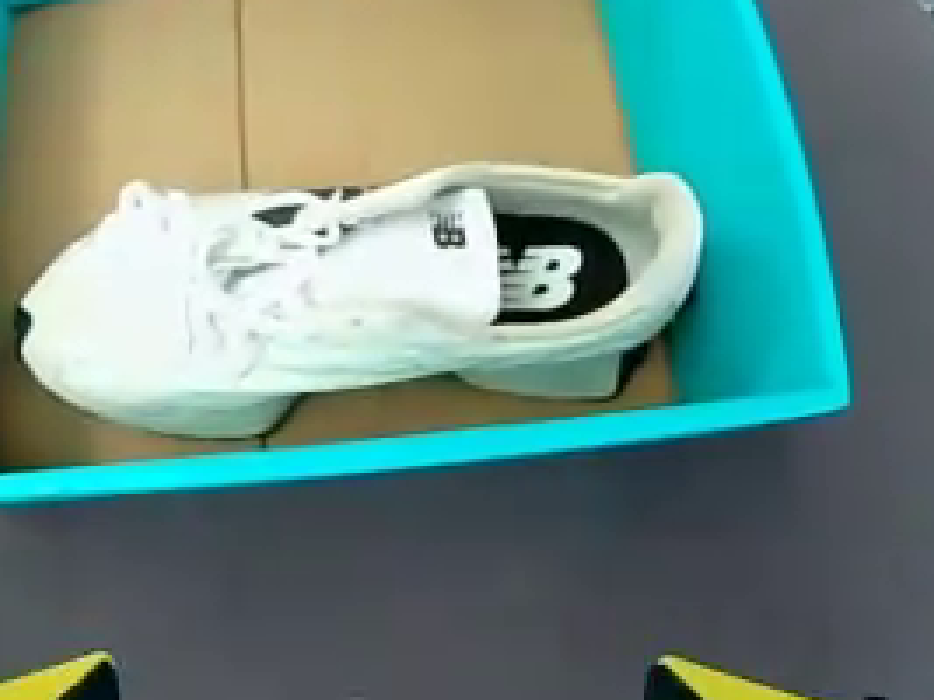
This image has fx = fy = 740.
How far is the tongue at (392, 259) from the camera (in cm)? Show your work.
Actual size: about 6.2 cm
Endpoints: (327, 259), (498, 259)
Size in the image = 498 - 327 = 171 px
Depth = focal length * actual size / size in the image = 740 * 6.2 / 171 = 26.8 cm
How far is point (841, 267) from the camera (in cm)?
37.9
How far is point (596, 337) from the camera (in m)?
0.269
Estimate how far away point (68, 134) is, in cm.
35.9
